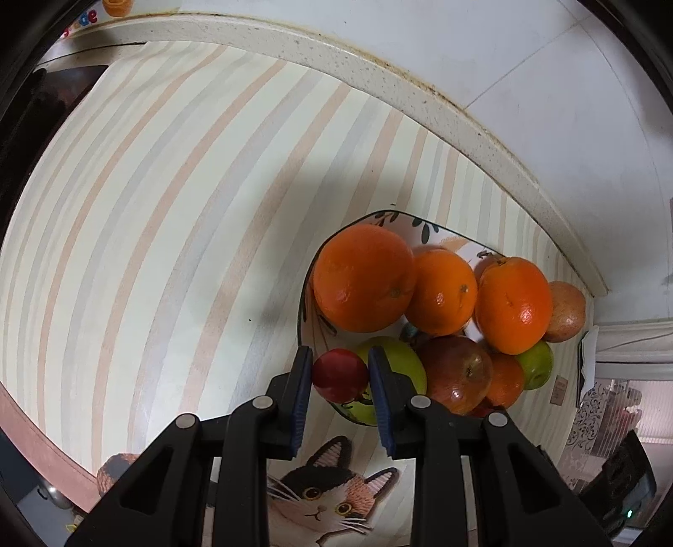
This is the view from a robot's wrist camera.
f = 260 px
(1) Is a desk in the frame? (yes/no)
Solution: Yes.
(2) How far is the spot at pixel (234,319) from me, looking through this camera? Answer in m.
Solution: 0.17 m.
